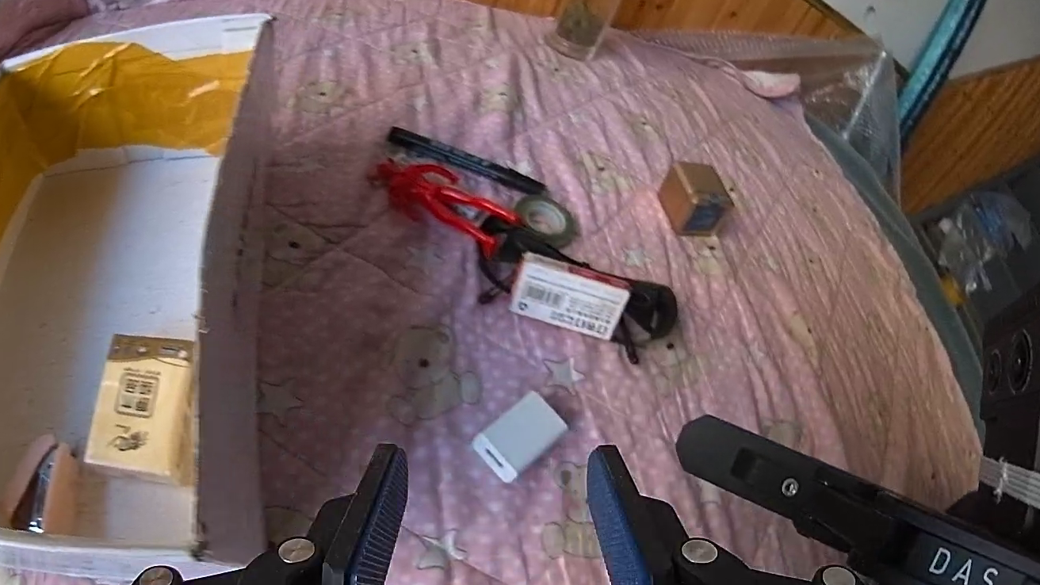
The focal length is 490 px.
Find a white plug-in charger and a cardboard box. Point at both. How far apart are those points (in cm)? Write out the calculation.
White plug-in charger: pixel (531, 426), depth ≈ 26.0 cm
Cardboard box: pixel (86, 200), depth ≈ 26.7 cm
Offset across the image ≈ 36.3 cm
Depth offset = 26.7 - 26.0 = 0.7 cm
Distance = √(offset across the image² + depth offset²) = √(36.3² + 0.7²) = 36.3 cm
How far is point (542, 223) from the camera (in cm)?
37.1
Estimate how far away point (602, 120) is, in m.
0.481
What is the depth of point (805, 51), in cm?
67.5
